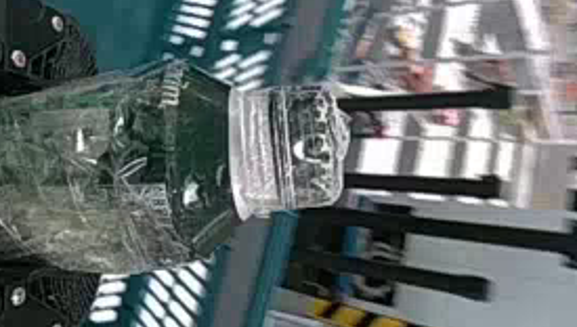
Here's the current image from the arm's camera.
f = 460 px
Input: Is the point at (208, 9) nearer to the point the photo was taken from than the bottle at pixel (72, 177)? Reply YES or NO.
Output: NO
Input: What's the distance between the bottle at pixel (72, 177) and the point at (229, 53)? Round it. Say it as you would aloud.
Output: thirty-one centimetres
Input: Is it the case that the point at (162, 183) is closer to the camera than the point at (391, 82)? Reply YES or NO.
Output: YES
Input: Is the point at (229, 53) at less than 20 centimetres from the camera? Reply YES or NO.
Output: NO
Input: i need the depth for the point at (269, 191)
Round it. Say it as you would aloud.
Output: fourteen centimetres
